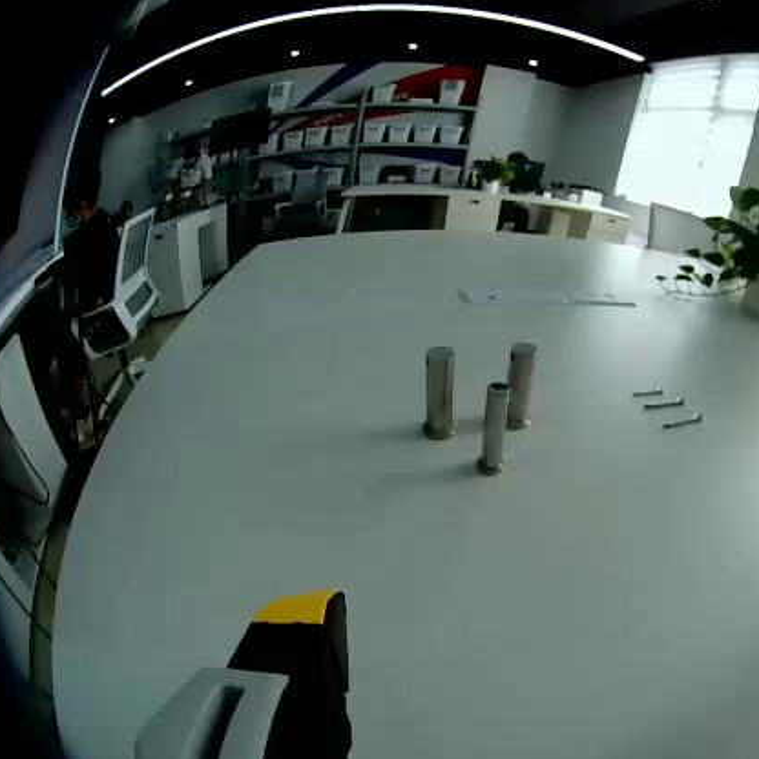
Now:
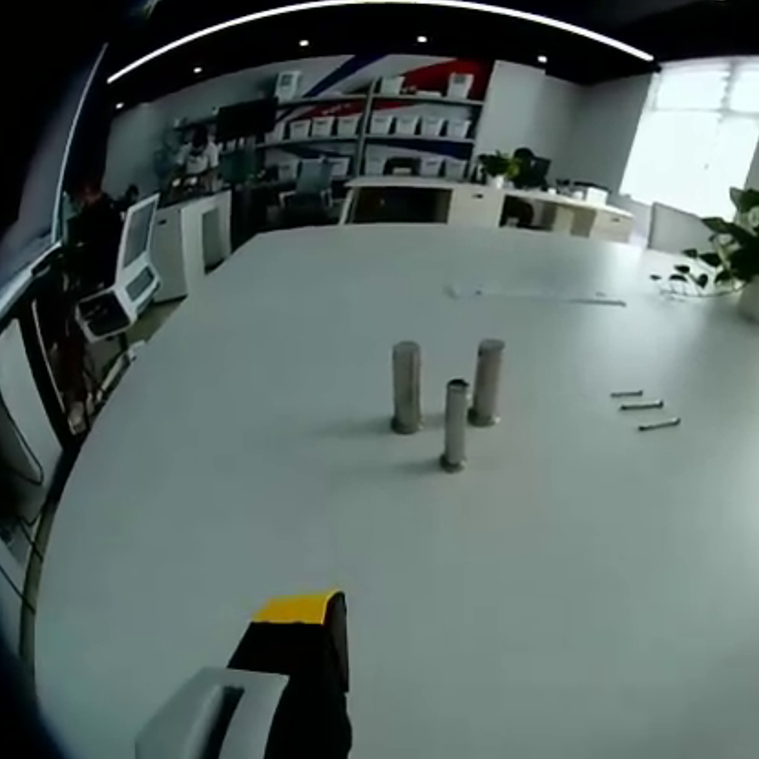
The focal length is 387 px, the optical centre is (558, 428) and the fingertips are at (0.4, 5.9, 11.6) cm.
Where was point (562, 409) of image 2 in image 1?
[587, 410]
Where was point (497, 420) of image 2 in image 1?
[528, 423]
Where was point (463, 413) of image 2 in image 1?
[503, 417]
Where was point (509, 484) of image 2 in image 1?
[543, 486]
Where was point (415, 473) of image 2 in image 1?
[449, 478]
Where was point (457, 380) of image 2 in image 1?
[497, 384]
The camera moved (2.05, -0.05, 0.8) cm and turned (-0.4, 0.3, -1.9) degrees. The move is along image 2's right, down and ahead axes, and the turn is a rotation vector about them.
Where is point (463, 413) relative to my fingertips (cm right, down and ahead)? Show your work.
Match in image 1: (503, 417)
Lens distortion: small
Corrected for the turn = (503, 417) rotated by (0.4, -0.3, 1.9) degrees = (501, 412)
Disparity in x = 501 - 463 = 38 px
Pixels from centre = 501 - 558 = -57 px
Depth = (focal length * move right - pixels from centre * move ahead) / disparity = (387 * 2.05 - (-57) * 0.8) / 38 = (793.35 - (-45.6)) / 38 = 838.95 / 38 = 22.1 cm
Right of the camera = (x - centre x) * depth / focal length = (463 - 558) * 22.1 / 387 = -5.4 cm
Down from the camera = (y - centre y) * depth / focal length = (413 - 428) * 22.1 / 387 = -0.9 cm
Offset = (right, down, depth) - fingertips = (-5.4, -0.9, 22.1) - (0.4, 5.9, 11.6) = (-5.8, -6.8, 10.5) cm
Between the fingers? no
